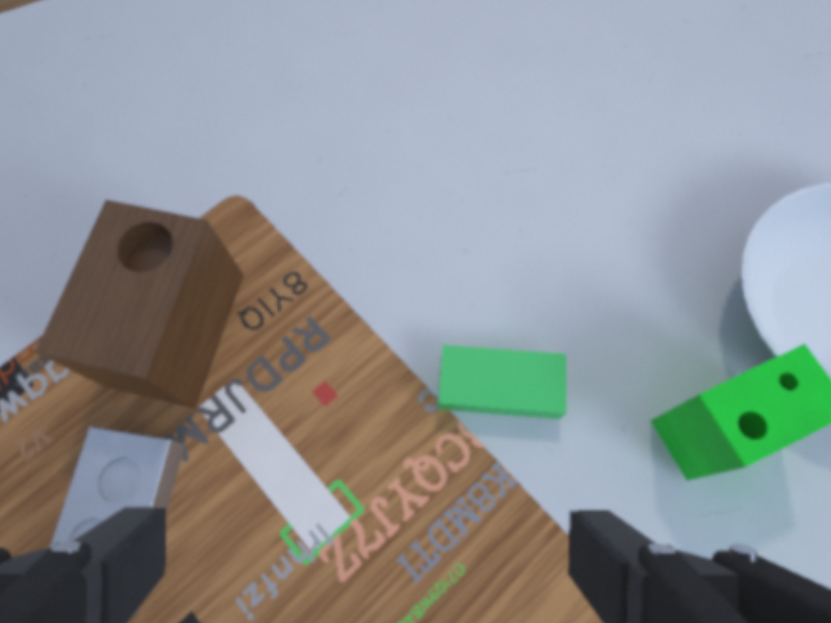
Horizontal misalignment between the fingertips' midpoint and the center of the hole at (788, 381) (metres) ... 0.202
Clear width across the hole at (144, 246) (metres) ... 0.030
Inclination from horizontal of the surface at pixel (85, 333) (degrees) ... 0
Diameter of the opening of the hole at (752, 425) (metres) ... 0.014
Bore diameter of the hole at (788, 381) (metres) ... 0.009
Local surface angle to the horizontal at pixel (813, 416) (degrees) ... 0
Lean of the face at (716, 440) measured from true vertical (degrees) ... 1
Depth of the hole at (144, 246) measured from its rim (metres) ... 0.014
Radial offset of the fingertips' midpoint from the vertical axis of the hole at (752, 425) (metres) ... 0.175
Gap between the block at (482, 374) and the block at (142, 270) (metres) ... 0.137
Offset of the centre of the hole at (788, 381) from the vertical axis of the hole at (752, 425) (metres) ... 0.030
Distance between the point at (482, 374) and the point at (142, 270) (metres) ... 0.198
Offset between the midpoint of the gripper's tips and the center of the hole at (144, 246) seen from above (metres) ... 0.199
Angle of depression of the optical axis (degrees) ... 69
